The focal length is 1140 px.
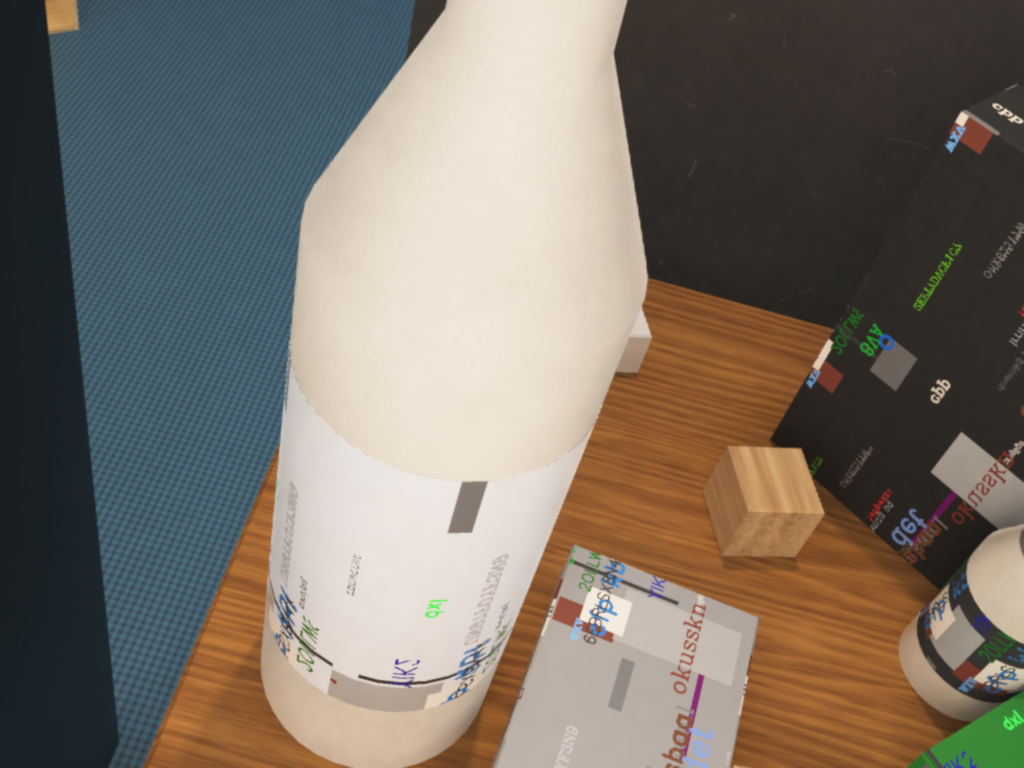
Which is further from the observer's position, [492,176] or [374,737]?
[374,737]

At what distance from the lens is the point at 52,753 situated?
2.760 ft

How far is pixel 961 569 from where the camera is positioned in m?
0.40

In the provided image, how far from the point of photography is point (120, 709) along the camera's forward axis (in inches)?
42.10

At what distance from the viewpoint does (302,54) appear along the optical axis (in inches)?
72.80

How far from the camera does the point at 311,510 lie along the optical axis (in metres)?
0.28

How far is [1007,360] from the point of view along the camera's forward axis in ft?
1.28

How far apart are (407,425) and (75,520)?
0.58 m

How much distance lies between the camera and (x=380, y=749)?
1.134 feet

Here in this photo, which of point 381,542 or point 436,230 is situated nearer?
point 436,230

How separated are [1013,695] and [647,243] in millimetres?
311

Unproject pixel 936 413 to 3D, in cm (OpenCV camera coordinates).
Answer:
(15.6, 1.1, 41.9)

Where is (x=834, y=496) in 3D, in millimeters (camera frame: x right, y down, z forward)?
(134, 47, 473)

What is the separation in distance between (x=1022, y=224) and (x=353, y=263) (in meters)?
0.24

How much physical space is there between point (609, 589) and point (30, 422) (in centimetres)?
37.9

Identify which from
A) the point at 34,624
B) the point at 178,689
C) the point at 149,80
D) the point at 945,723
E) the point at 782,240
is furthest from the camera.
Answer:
the point at 149,80

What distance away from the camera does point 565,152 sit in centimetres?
20.8
